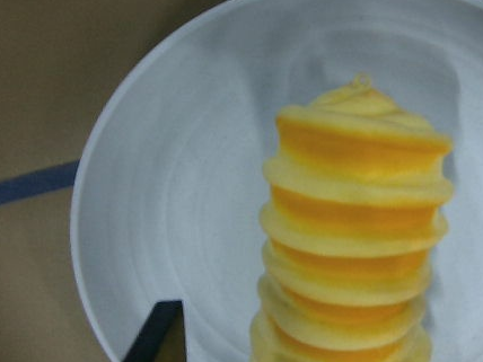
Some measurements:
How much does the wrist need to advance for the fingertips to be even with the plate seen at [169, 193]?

47 millimeters

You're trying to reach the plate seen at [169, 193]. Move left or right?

left

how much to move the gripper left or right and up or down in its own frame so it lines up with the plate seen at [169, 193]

left: 64 millimeters, then up: 26 millimeters

